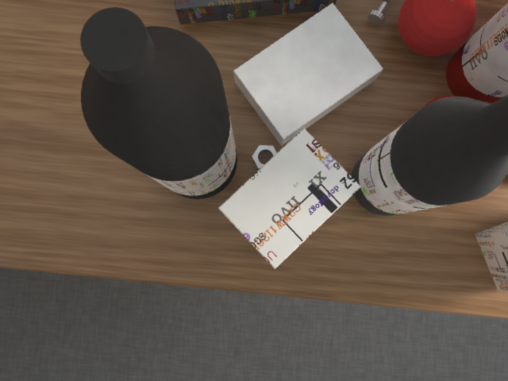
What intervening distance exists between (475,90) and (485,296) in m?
0.221

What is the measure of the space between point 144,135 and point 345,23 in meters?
0.322

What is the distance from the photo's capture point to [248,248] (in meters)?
0.506

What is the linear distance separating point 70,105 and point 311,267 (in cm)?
32.5

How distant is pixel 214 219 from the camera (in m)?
0.509

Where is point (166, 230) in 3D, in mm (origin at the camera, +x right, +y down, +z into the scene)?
(-96, 44, 508)

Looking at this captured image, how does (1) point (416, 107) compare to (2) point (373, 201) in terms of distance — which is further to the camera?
(1) point (416, 107)

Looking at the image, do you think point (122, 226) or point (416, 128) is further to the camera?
point (122, 226)

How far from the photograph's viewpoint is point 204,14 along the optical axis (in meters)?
0.516

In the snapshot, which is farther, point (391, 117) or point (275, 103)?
point (391, 117)

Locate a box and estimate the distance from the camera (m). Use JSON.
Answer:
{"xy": [307, 74], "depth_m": 0.490}

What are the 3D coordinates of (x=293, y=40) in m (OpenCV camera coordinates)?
(0.042, -0.160, 0.494)

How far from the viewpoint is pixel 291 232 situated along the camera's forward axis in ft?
1.124

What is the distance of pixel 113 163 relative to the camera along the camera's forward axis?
20.31 inches

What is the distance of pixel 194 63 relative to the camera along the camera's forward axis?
0.262m

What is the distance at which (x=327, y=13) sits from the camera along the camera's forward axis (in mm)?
497

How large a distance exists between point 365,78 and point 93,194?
32.1 centimetres

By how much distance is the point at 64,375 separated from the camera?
1221 millimetres
